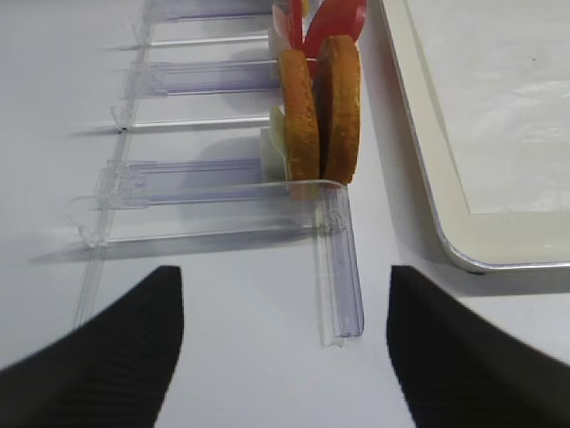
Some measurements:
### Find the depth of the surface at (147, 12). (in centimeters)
45.9 cm

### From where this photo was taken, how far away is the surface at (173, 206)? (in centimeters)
33.3 cm

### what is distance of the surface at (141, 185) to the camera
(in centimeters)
34.4 cm

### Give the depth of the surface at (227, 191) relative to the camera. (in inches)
13.3 in

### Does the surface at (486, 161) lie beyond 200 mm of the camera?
yes

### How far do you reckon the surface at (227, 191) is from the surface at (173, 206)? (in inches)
1.6 in

